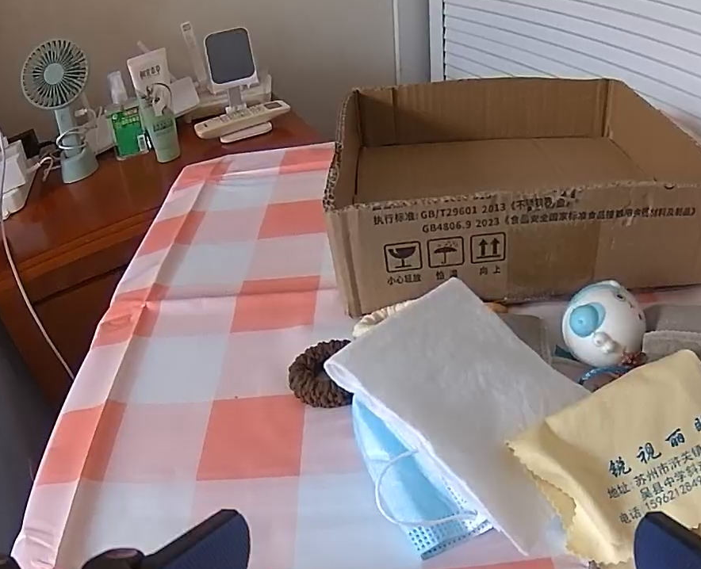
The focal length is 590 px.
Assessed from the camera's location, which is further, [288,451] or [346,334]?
[346,334]

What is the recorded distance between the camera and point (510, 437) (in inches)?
9.42

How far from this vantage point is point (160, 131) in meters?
0.759

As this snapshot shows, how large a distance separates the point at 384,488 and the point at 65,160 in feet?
2.445

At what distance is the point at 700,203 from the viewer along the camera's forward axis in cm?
30.7

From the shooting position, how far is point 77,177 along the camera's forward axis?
794 millimetres

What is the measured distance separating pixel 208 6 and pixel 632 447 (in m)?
0.991

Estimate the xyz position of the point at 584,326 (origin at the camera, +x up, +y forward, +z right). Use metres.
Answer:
(-0.019, 0.281, 0.117)

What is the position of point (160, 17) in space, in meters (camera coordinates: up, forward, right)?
(0.471, 0.924, -0.341)

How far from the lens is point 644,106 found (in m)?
0.440

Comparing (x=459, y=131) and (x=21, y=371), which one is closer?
(x=459, y=131)

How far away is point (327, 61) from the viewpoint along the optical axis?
1.091 metres

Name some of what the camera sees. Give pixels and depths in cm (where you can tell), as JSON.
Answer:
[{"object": "white cloth", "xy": [450, 383], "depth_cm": 25.1}, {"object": "blue mask", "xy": [419, 479], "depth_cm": 24.0}, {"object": "yellow cloth", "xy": [656, 455], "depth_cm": 22.1}, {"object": "checked cloth", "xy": [228, 415], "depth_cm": 31.7}, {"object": "round toy", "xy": [601, 324], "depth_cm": 27.8}, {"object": "brown ring", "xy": [319, 372]}]

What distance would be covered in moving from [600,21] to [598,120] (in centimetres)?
25.5

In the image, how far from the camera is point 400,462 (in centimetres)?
24.6

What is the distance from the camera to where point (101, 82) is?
3.067ft

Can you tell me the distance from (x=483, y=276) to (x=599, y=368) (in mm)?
91

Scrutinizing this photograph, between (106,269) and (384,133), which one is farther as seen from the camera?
(106,269)
